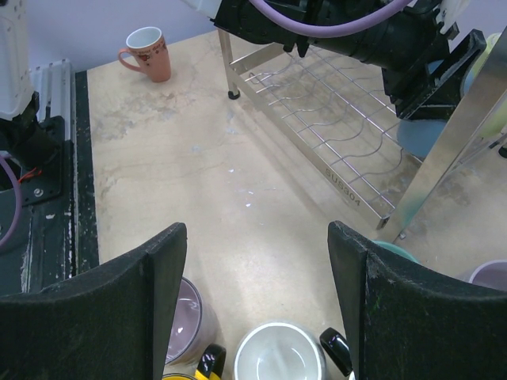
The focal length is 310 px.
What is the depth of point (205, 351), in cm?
30.1
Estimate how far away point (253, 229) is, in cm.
44.7
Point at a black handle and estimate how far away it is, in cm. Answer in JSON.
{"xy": [333, 342], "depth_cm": 27.1}
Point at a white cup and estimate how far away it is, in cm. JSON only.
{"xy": [287, 356], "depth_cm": 34.7}
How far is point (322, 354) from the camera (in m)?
0.28
